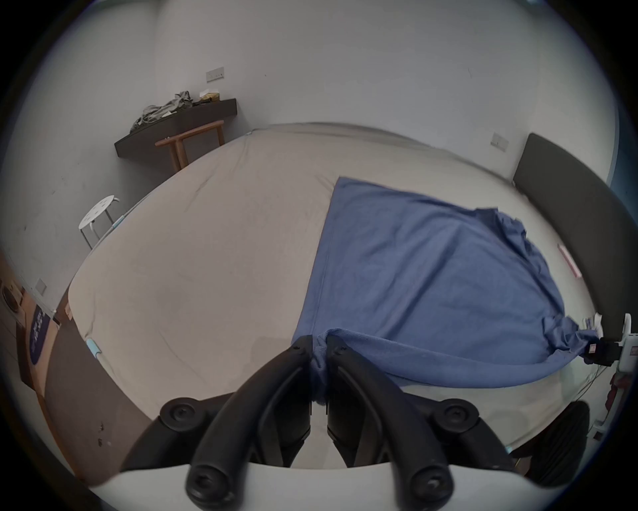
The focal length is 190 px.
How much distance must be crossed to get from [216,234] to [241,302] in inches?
6.23

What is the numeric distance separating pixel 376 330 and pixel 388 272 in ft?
0.309

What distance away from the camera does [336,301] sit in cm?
23.4

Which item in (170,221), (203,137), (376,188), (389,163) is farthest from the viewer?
(203,137)

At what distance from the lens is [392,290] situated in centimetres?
24.5

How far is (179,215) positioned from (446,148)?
1.548m

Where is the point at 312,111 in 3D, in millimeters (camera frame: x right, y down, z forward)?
(-45, -990, 1045)

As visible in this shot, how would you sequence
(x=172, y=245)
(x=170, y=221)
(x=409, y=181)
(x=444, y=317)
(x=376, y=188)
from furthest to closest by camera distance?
1. (x=409, y=181)
2. (x=376, y=188)
3. (x=170, y=221)
4. (x=172, y=245)
5. (x=444, y=317)

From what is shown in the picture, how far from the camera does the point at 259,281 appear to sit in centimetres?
25.1

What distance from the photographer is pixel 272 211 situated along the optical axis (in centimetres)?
36.2

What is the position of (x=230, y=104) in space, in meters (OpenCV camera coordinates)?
(-0.649, -1.103, 0.980)

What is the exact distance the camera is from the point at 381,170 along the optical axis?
0.545 meters

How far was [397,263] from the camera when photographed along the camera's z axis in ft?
0.916

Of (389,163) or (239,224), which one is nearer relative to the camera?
(239,224)

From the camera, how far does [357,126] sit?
3.487ft

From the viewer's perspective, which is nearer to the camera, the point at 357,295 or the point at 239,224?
the point at 357,295

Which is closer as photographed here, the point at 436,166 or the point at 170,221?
the point at 170,221

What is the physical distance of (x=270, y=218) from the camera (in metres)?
0.345

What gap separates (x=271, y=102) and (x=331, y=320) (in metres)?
1.464

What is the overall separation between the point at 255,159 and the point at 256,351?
60.5 cm

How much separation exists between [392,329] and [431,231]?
240 millimetres

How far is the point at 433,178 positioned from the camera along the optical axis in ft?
1.848

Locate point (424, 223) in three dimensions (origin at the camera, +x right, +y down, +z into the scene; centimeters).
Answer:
(22.5, -7.0, 36.0)
